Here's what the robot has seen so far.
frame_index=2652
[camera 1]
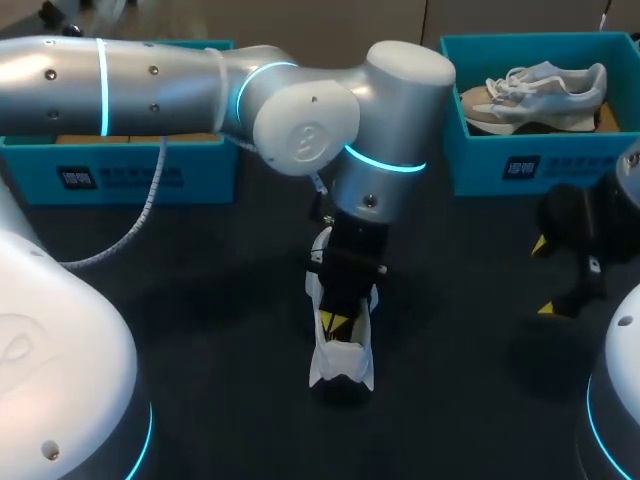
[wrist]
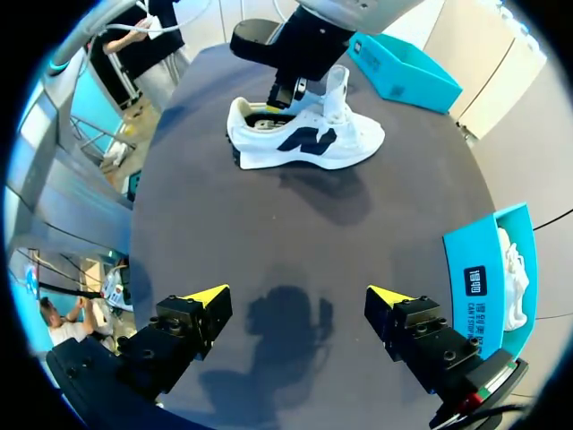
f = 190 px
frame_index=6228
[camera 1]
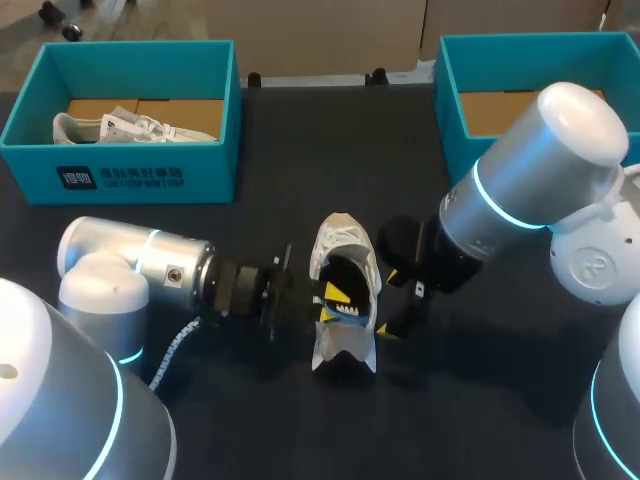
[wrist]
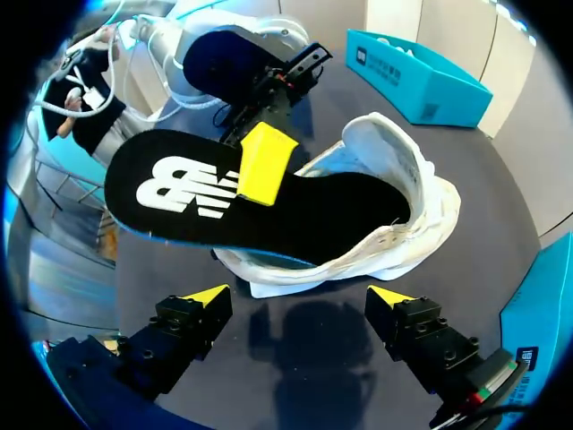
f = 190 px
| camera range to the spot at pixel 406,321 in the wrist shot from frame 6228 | 2.4 inches |
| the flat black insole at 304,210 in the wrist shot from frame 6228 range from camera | 4.8 inches |
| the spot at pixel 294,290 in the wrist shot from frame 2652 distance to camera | 10.7 inches |
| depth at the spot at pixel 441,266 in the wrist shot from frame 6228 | 7.7 inches |
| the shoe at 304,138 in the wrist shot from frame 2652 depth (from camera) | 10.9 inches |
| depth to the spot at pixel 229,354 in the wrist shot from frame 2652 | 9.2 inches |
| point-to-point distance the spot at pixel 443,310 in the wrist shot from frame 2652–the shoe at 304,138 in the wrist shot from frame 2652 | 16.6 inches |
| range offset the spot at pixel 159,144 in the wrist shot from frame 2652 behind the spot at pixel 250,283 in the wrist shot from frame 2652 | 2.8 inches |
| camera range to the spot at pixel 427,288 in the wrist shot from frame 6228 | 7.4 inches |
